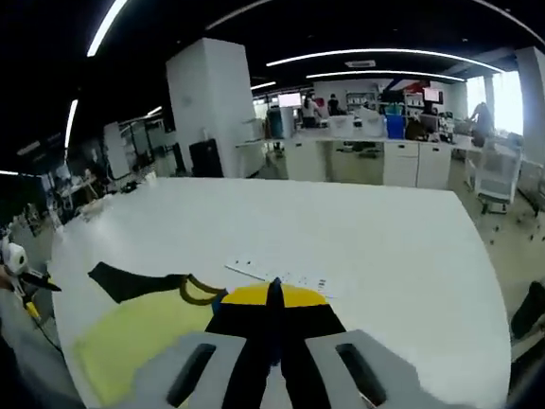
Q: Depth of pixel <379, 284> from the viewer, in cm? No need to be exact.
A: Around 36 centimetres
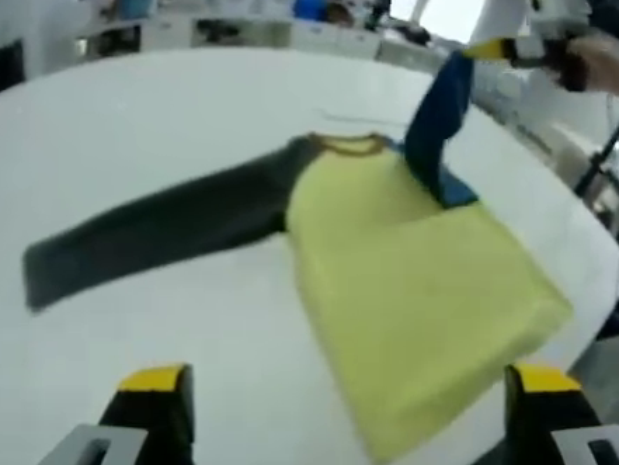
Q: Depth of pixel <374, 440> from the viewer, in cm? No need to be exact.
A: Around 18 centimetres
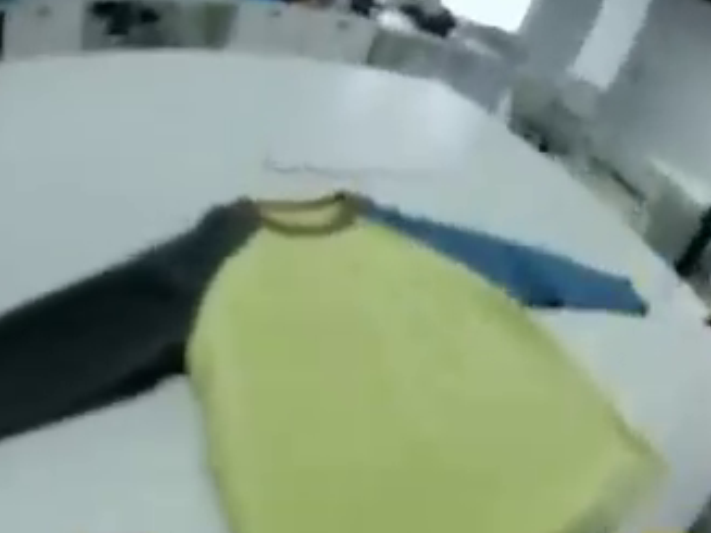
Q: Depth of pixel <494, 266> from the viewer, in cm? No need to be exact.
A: Around 52 centimetres
